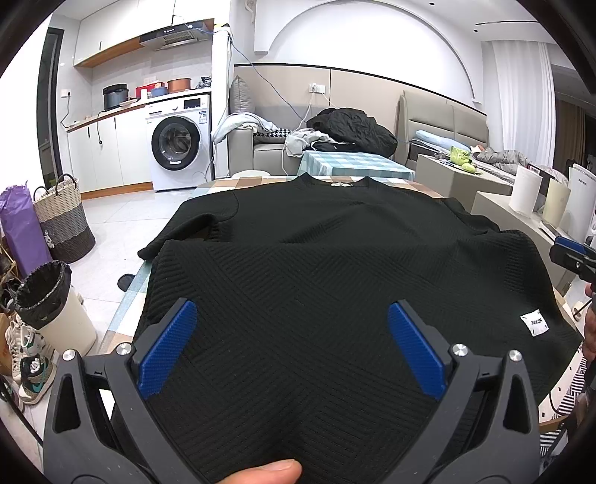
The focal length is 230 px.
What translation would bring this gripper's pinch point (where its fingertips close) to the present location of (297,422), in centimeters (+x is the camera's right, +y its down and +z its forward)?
(0.9, 11.8, 1.6)

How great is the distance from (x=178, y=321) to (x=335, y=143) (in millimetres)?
2064

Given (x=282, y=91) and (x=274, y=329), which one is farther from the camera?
(x=282, y=91)

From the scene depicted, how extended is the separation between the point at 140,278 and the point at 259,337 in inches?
8.48

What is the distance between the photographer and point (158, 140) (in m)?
2.016

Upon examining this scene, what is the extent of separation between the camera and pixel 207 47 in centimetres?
218.6

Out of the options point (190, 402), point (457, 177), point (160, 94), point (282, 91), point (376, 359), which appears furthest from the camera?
point (282, 91)

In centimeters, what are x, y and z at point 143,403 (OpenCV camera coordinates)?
(-4.0, 4.6, 4.2)

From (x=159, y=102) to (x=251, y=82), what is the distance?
118.9 cm

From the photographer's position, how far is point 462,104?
2.552 meters

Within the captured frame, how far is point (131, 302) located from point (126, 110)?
9.464 feet

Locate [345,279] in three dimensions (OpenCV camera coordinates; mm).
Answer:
(80, 58, 310)

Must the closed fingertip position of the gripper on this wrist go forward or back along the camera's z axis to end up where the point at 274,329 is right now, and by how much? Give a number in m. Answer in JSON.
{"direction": "forward", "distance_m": 0.106}

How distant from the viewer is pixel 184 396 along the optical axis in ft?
0.506

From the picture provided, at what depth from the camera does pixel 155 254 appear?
34.9 centimetres

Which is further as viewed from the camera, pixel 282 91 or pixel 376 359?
pixel 282 91

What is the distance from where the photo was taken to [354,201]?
58.6 centimetres

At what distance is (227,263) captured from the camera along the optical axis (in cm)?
30.4

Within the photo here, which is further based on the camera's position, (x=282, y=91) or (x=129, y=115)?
(x=282, y=91)

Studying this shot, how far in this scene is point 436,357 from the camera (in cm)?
6.3

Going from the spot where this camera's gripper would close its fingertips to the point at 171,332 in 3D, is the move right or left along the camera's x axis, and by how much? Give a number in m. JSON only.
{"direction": "left", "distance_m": 0.051}

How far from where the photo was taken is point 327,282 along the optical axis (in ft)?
0.990

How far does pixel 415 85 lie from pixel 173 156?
3.466m

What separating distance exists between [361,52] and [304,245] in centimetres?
337.6

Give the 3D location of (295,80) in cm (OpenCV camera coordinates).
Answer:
(9.9, -204.5, 251.9)

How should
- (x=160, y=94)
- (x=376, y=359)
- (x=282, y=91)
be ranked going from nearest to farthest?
(x=376, y=359) → (x=160, y=94) → (x=282, y=91)

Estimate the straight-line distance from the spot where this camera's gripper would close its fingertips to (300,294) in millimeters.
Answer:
156
